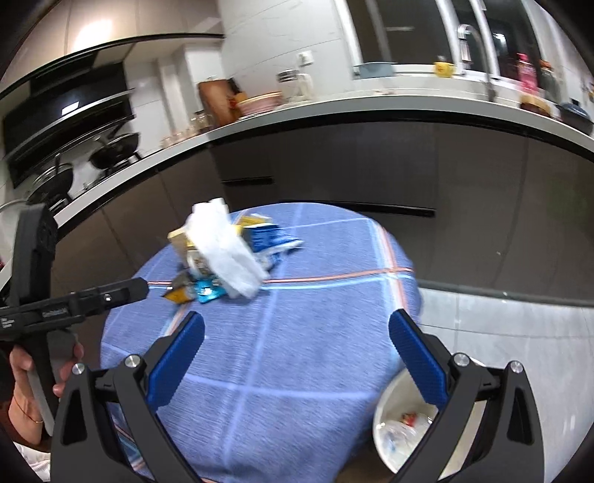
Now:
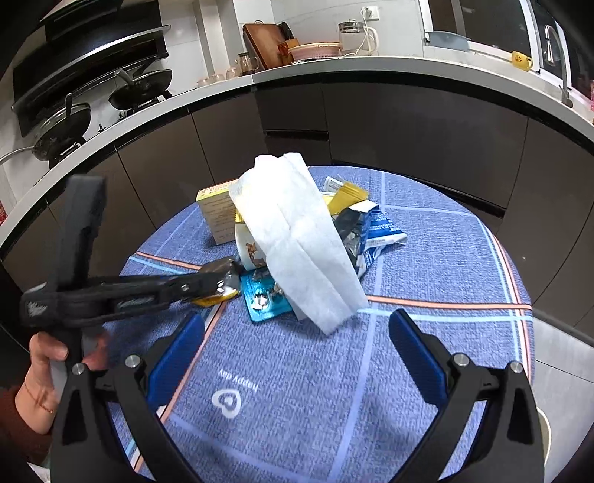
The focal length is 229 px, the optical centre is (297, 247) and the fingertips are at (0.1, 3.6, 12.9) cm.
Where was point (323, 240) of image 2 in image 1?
[233, 244]
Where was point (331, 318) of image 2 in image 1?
[248, 287]
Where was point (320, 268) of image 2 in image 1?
[236, 260]
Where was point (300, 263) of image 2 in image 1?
[225, 259]
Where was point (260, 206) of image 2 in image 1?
[201, 233]
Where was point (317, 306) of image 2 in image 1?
[238, 282]
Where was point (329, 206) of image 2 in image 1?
[236, 227]
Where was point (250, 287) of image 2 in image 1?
[199, 284]
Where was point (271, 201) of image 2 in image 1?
[206, 230]
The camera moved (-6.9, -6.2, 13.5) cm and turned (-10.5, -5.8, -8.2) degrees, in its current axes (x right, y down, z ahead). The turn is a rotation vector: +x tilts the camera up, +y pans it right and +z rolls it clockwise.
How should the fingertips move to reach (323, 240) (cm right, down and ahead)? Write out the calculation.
In image 1: (233, 244)
Lens distortion: small
Corrected for the turn = (233, 244) rotated by (10.5, 5.8, 8.2) degrees = (260, 195)
Parallax in x = 260 − 323 = -63 px
Pixels from centre = 260 − 297 = -37 px
Depth = (focal length × move right − pixels from centre × move ahead) / parallax = (229 × (-6.9) − (-37) × 13.5) / (-63) = (-1580.1 − (-499.5)) / (-63) = -1080.6 / (-63) = 17.2 cm
Right of the camera = (x − centre x) × depth / focal length = (323 − 297) × 17.2 / 229 = 2.0 cm
Down from the camera = (y − centre y) × depth / focal length = (240 − 247) × 17.2 / 229 = -0.5 cm
From the fingertips = (right, down, depth) − fingertips = (2.0, -0.5, 17.2) − (0.1, 3.6, 12.9) = (1.9, -4.1, 4.3) cm
Would the fingertips close on that exact spot? no
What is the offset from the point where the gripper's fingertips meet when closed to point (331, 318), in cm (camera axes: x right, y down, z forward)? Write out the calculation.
In image 1: (248, 287)
Lens distortion: small
Corrected for the turn = (248, 287) rotated by (10.5, 5.8, 8.2) degrees = (270, 239)
Parallax in y = 239 − 318 = -79 px
Pixels from centre = 239 − 247 = -8 px
Depth = (focal length × move down − pixels from centre × move ahead) / parallax = (229 × (-6.2) − (-8) × 13.5) / (-79) = (-1419.8 − (-108)) / (-79) = -1311.8 / (-79) = 16.6 cm
Right of the camera ≈ 2.6 cm
Down from the camera ≈ 5.4 cm
From the fingertips = (right, down, depth) − fingertips = (2.6, 5.4, 16.6) − (0.1, 3.6, 12.9) = (2.5, 1.8, 3.7) cm
Would the fingertips close on that exact spot? no
